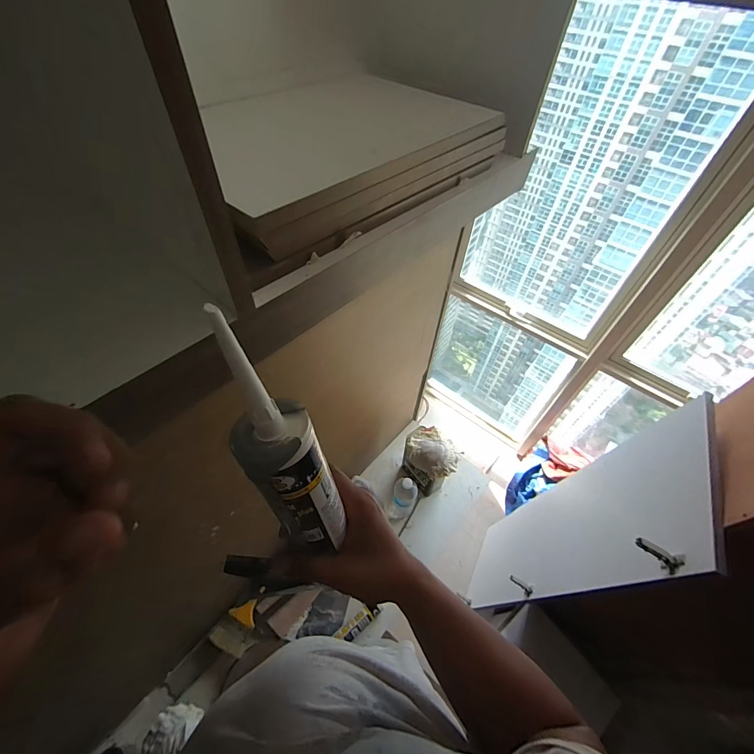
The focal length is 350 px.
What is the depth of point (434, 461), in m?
1.184
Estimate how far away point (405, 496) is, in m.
1.158
